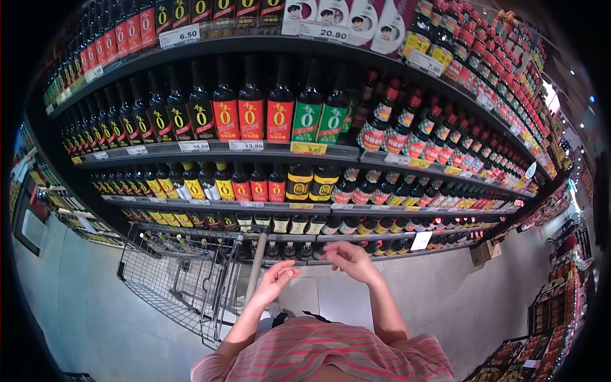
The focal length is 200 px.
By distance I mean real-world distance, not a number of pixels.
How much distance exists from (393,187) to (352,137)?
0.964ft

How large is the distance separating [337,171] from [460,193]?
68.8cm

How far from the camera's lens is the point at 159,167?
0.535 metres

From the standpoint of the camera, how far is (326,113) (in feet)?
1.384

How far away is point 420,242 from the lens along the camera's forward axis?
117.6 cm

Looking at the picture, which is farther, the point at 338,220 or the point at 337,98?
the point at 338,220

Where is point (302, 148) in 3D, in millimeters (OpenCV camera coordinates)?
(-17, -138, 492)

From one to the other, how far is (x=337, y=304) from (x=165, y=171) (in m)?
1.305

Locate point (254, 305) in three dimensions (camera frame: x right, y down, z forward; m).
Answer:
(-0.126, 0.238, 0.394)

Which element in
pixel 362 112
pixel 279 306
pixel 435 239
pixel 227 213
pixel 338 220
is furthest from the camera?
pixel 435 239

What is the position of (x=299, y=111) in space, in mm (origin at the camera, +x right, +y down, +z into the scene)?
(-21, -206, 412)

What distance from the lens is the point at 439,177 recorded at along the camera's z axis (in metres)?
0.701

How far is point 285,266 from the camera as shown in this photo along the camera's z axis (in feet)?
1.579

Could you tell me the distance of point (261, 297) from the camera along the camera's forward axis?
15.96 inches

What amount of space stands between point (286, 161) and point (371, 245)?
912 mm

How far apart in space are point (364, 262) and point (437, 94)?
61.4 cm

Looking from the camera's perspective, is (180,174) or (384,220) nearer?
(180,174)

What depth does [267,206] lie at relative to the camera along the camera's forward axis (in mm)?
728

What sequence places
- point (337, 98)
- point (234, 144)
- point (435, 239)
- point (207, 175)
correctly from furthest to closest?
point (435, 239)
point (207, 175)
point (234, 144)
point (337, 98)

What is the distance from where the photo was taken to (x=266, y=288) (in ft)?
1.372

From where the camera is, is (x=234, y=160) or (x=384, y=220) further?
(x=384, y=220)

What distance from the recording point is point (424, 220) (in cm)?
106.7

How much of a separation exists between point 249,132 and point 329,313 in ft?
4.123
